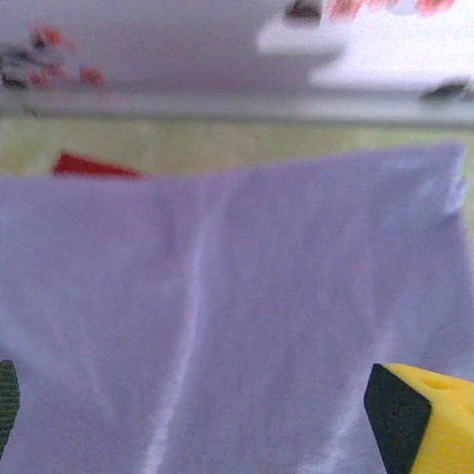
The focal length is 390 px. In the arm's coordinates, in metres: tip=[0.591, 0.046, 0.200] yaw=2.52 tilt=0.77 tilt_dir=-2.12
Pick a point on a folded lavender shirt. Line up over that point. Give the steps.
Folded lavender shirt: pixel (196, 276)
Where the gripper would land: (205, 348)
Error right in the image ≈ -0.005 m
Error up in the image ≈ 0.036 m
Image right, in the arm's axes = (cos(yaw), sin(yaw)) = (cos(2.52), sin(2.52)) = (-0.813, 0.582)
Image up, in the arm's axes = (-sin(yaw), cos(yaw)) = (-0.582, -0.813)
Move = error right · image right + error up · image up = -0.005 · (-0.813, 0.582) + 0.036 · (-0.582, -0.813) = (-0.017, -0.032) m
Goal = tip + move = (0.591, 0.046) + (-0.017, -0.032) = (0.574, 0.014) m
Distance to move = √((-0.017)² + (-0.032)²) = 0.036 m
Already lined up (within 0.02 m)? 0.036 ≥ 0.02, so no
